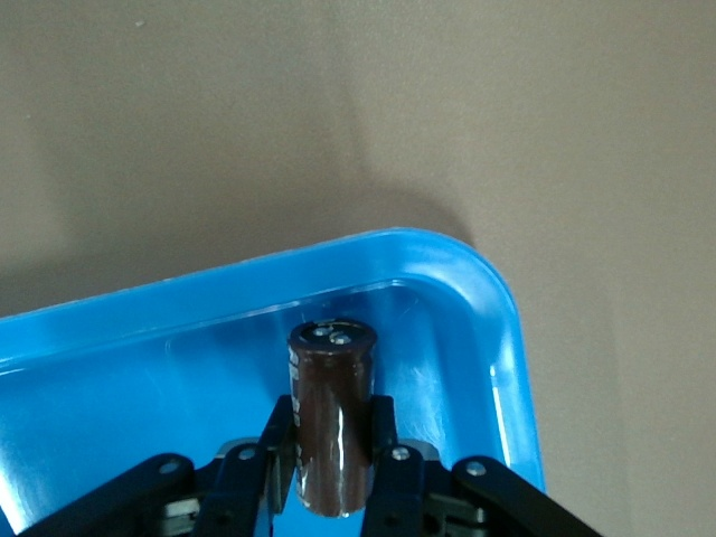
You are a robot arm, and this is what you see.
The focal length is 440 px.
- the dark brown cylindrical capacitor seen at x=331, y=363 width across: 2.4 cm
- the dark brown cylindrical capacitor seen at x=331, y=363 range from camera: 13.2 cm
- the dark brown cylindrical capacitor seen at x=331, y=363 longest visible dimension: 6.5 cm
